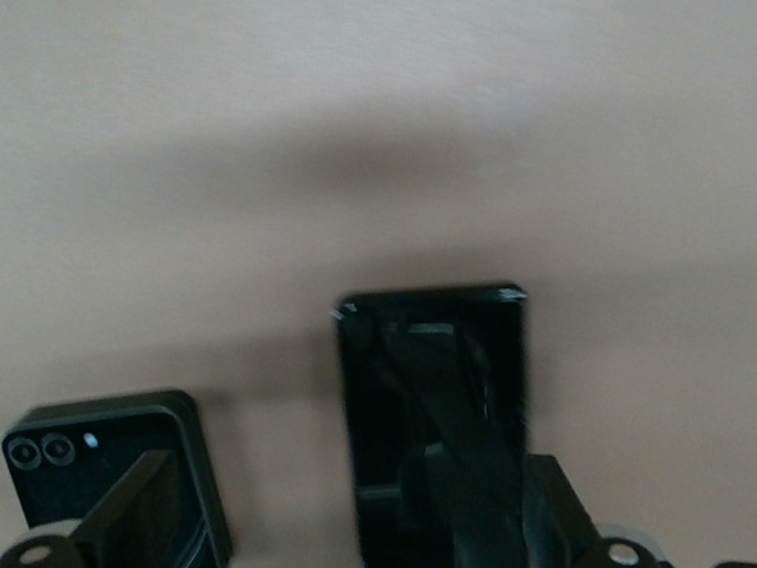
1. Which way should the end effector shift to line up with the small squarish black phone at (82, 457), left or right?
left
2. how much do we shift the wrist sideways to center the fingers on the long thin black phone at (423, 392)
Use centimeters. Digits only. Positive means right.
2.3
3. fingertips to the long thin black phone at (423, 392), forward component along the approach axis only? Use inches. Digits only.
2.3
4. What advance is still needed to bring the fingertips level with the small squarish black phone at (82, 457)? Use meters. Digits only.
0.059
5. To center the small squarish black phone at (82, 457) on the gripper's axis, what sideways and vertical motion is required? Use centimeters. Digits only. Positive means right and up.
[-10.8, -2.5]
